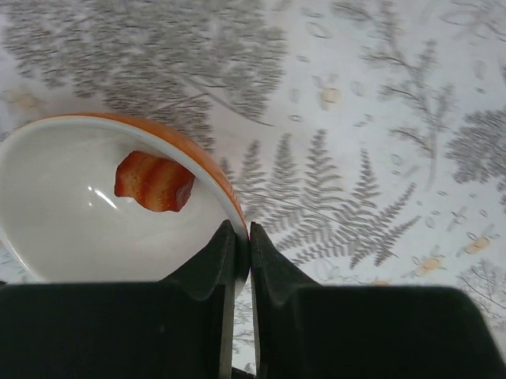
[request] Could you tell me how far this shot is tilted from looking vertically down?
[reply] 31°
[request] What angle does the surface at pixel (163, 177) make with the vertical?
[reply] 49°
